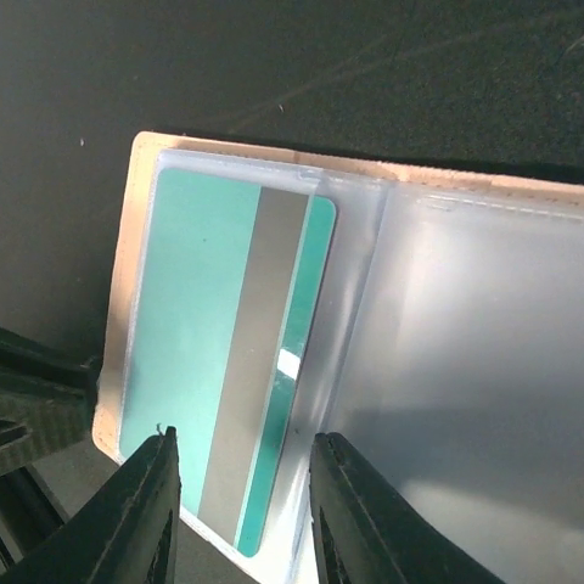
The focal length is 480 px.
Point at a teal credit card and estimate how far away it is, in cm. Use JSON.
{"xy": [237, 248], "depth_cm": 11.2}
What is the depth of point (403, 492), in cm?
9.6
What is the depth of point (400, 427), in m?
0.095
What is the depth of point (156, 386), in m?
0.134
